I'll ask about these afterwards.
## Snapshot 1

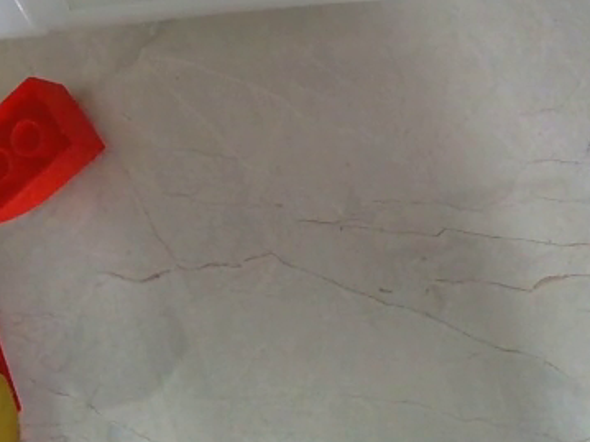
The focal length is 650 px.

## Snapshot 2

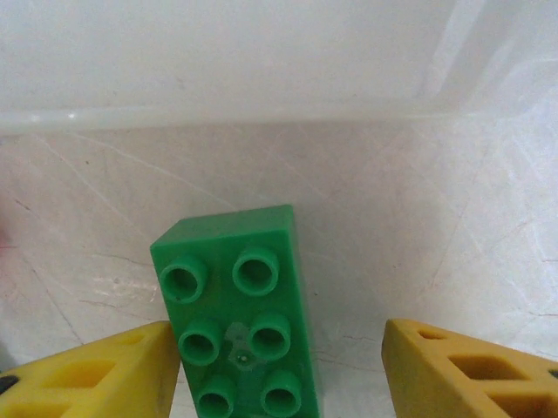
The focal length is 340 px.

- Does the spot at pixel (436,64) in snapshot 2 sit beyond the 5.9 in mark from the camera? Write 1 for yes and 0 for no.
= 0
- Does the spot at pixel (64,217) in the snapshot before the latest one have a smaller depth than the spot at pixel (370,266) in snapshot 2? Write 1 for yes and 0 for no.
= 0
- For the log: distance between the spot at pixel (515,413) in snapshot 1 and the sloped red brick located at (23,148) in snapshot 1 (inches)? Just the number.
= 7.5
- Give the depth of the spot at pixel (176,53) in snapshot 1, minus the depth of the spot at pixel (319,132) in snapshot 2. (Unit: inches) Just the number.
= 6.1
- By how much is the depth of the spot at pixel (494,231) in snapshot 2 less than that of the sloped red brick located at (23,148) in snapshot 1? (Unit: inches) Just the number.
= 5.8
